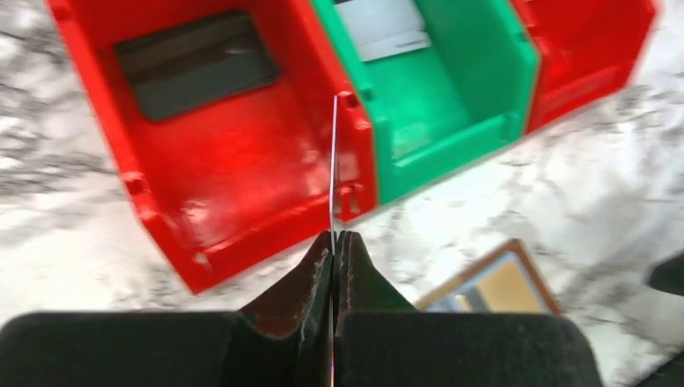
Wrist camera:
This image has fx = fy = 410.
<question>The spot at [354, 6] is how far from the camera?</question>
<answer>31.1 cm</answer>
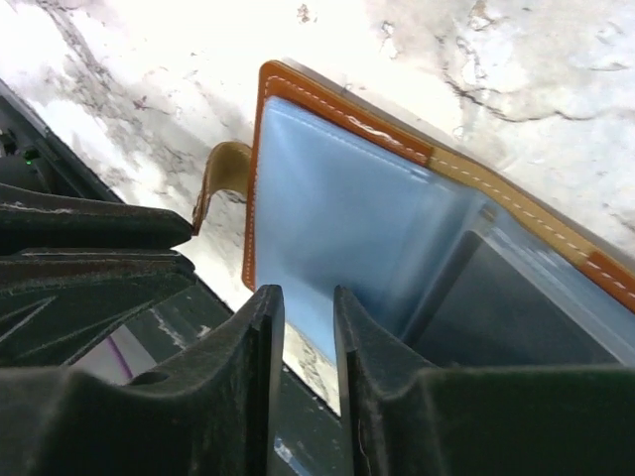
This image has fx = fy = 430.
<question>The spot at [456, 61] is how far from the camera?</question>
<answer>10.0 cm</answer>
